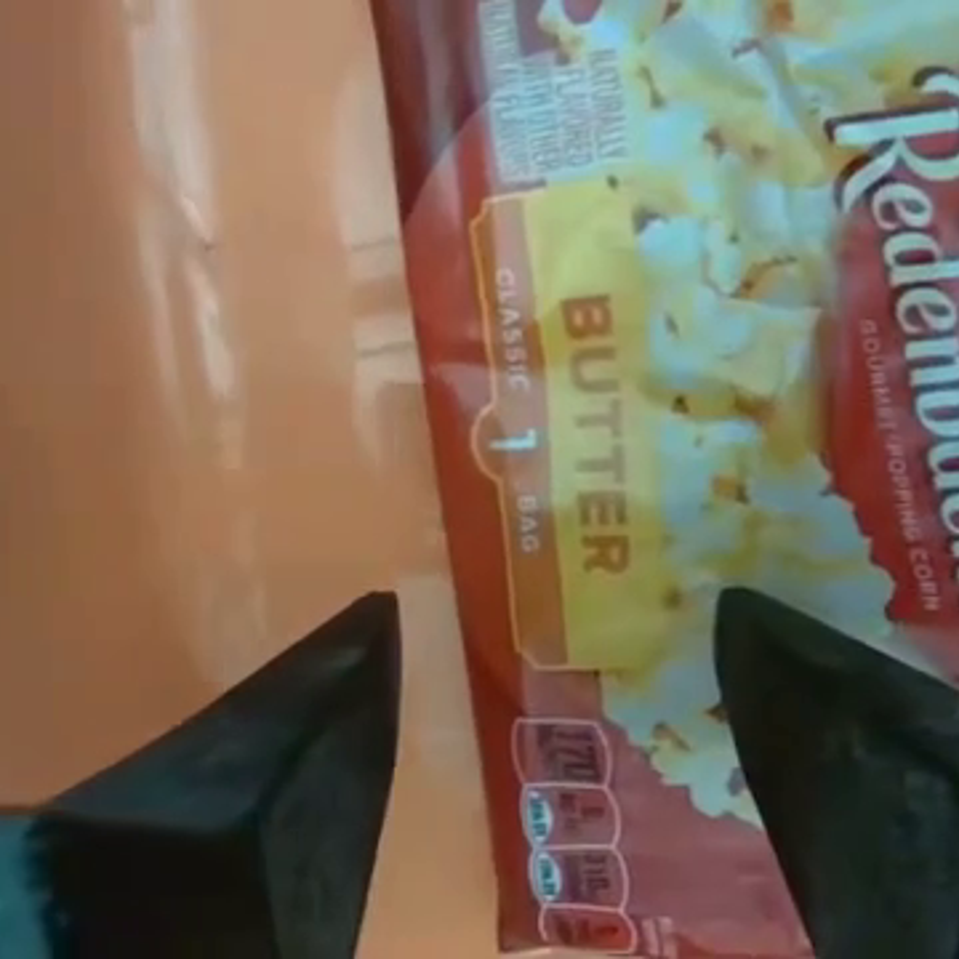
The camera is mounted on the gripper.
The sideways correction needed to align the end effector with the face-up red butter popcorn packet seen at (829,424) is 2.9 centimeters right.
